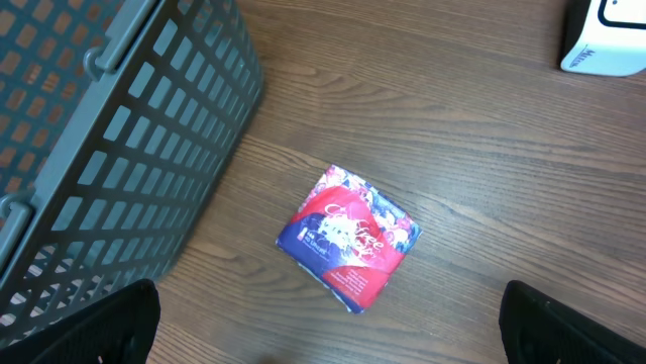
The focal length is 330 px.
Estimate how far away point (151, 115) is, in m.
0.266
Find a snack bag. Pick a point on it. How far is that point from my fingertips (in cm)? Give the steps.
Where the fingertips would meet: at (320, 299), depth ≈ 9.5 cm
Snack bag: at (348, 237), depth ≈ 36.9 cm
Forward = object depth - fingertip depth = 36.9 - 9.5 = 27.4 cm
Right of the fingertips ≈ 2.9 cm
Down from the fingertips ≈ 2.7 cm
Straight-line distance = √(forward² + right² + down²) = √(27.4² + 2.9² + 2.7²) = 27.7 cm
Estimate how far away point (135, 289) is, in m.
0.083
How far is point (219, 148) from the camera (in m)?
0.397
